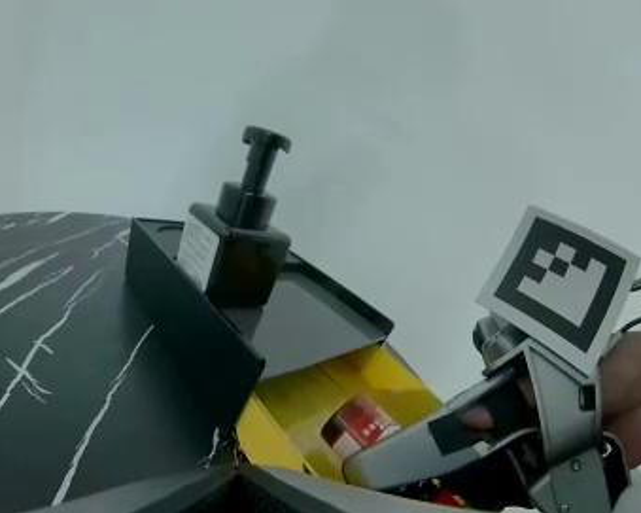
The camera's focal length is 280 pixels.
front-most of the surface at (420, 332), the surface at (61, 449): surface at (61, 449)
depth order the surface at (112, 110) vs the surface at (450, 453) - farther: surface at (112, 110)
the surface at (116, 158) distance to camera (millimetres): 610
